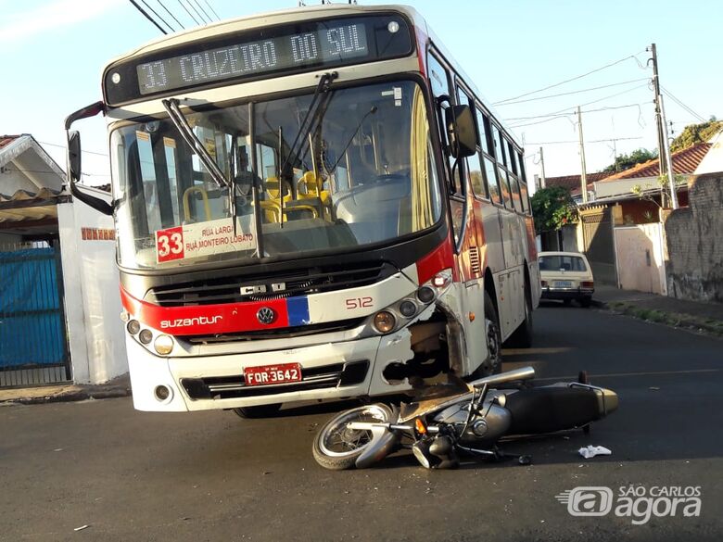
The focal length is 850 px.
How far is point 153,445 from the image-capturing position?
8.00 metres

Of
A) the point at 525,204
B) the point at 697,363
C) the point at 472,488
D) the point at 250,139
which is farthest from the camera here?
the point at 525,204

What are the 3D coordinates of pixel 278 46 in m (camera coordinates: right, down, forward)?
(-0.66, -1.77, 6.68)

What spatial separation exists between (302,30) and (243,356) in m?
2.60

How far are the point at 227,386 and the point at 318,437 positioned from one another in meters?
0.81

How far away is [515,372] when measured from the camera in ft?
20.2

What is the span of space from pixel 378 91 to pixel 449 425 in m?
2.59

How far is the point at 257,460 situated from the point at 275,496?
1148 mm

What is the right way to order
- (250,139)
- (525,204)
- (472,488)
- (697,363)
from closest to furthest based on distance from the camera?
(472,488) → (250,139) → (697,363) → (525,204)

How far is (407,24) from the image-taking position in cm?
661

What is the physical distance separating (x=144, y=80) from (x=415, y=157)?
2.35 metres

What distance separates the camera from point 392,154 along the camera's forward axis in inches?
255

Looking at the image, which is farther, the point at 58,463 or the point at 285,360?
the point at 58,463

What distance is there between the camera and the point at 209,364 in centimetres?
646

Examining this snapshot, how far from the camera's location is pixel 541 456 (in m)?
6.21

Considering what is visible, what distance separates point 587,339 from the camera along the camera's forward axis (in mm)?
14633

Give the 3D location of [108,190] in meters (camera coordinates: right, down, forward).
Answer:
(-4.47, -1.43, 14.98)

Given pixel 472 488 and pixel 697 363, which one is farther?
pixel 697 363

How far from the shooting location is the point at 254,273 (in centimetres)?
638

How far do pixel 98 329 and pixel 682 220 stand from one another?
50.3ft

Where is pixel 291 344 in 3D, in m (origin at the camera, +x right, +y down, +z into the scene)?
(-0.52, 0.55, 6.33)

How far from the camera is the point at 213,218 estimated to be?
6.55 m

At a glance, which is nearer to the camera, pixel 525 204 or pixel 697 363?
pixel 697 363
